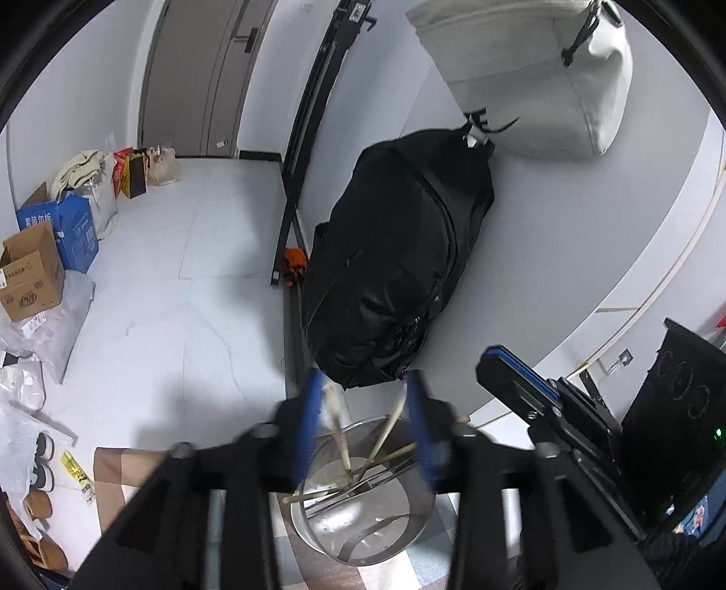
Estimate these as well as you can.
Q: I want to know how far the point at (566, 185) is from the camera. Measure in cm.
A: 23.9 centimeters.
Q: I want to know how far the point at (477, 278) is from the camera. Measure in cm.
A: 38.6 centimeters.
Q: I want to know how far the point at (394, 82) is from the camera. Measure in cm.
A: 54.8 centimeters.
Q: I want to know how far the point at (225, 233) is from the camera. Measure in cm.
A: 116.7 centimeters.
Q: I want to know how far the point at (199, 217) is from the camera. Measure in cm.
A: 118.9 centimeters.
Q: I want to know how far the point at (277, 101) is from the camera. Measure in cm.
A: 158.3 centimeters.
